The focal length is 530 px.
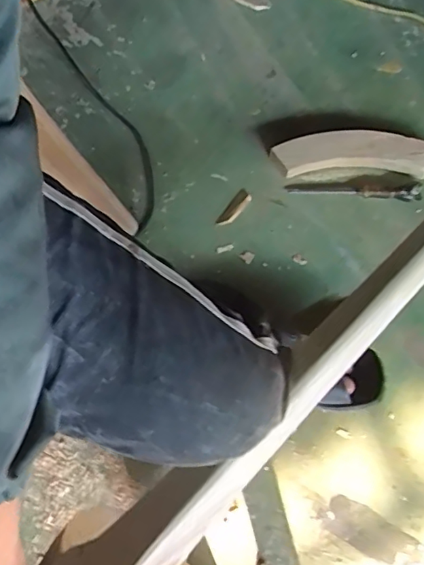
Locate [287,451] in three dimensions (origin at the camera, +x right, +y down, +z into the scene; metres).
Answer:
(0.115, 0.258, 0.813)

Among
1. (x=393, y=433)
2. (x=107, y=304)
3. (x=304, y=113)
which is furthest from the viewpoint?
(x=304, y=113)

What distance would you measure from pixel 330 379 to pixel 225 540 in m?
0.484

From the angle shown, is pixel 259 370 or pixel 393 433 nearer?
pixel 259 370

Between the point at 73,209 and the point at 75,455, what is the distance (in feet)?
1.973

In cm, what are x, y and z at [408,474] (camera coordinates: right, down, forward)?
(29.7, 29.1, 80.7)

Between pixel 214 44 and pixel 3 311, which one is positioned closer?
pixel 3 311

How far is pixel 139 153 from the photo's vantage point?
0.896 metres

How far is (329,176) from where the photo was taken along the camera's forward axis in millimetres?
891

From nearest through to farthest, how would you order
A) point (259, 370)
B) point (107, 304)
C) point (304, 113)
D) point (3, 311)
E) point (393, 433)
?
1. point (3, 311)
2. point (107, 304)
3. point (259, 370)
4. point (393, 433)
5. point (304, 113)

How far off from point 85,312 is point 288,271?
0.612m

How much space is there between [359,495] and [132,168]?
0.631m

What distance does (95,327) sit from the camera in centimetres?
28.5

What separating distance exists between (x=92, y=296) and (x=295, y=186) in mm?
648

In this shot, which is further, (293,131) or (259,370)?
(293,131)

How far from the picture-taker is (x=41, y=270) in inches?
9.57

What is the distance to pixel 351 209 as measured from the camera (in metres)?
0.869

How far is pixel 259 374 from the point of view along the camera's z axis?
330mm

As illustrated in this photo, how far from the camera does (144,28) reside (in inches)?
36.29

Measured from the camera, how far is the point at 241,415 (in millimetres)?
312

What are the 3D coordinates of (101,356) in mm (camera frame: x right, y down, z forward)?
(-59, 40, 287)

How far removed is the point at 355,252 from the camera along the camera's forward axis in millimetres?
860

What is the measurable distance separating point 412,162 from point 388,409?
40.1cm
